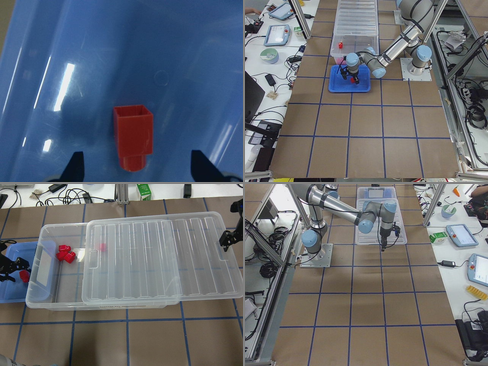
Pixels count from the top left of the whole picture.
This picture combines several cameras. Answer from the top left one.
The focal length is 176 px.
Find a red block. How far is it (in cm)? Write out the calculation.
Pixel: (134, 134)
Edges: (132, 105), (135, 171)
Size in the image = √((135 − 132)² + (171 − 105)²) = 66 px
Real size ≈ 6.2 cm
Depth = focal length × real size / size in the image = 176 × 6.2 / 66 = 16.5 cm
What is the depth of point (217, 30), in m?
0.176
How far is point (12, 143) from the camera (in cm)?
15.5
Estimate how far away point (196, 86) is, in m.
0.184
